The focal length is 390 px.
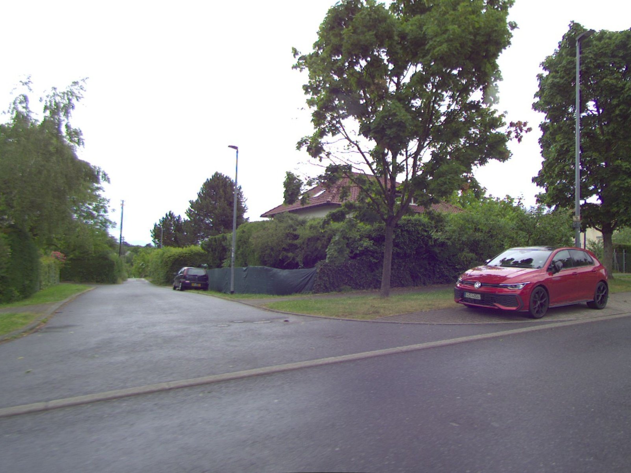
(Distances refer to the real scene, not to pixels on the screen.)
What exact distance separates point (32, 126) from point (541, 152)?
21.8 metres

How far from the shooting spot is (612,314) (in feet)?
26.2

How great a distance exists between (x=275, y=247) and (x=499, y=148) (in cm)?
985

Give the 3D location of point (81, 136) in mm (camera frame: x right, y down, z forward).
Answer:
(-8356, -3410, 14237)

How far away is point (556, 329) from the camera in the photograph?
660 cm

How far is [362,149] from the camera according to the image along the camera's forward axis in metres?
9.64

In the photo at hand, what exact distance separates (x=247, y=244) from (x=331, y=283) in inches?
256

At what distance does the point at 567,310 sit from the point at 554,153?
11.0 metres

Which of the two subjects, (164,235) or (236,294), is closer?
(236,294)

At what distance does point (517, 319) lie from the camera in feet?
24.1

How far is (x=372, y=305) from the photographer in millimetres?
9325

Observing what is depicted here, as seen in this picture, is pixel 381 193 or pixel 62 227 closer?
pixel 381 193

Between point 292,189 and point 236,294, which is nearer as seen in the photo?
point 292,189

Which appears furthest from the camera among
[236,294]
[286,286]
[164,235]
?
[164,235]

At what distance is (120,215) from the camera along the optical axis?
169 feet

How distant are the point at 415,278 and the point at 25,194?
15186 mm

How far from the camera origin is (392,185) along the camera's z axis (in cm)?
1138

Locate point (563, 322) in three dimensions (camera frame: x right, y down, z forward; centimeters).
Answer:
(472, 157, 720)

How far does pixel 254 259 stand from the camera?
63.1ft

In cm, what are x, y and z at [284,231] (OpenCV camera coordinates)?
(-139, -21, 1785)

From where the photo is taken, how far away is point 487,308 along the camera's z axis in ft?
27.5

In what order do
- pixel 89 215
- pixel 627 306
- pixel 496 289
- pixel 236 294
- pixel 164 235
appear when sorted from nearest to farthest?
1. pixel 496 289
2. pixel 627 306
3. pixel 236 294
4. pixel 89 215
5. pixel 164 235

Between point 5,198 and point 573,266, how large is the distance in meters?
17.9
